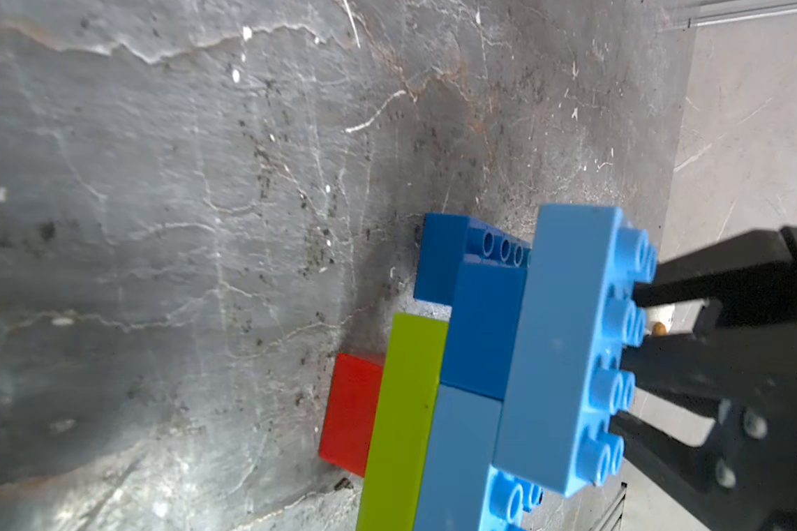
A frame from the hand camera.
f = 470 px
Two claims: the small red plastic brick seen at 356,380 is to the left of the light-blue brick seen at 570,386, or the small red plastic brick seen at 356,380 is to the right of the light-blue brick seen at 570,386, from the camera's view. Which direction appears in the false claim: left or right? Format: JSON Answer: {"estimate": "right"}
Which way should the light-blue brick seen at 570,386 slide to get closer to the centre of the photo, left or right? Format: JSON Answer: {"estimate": "left"}
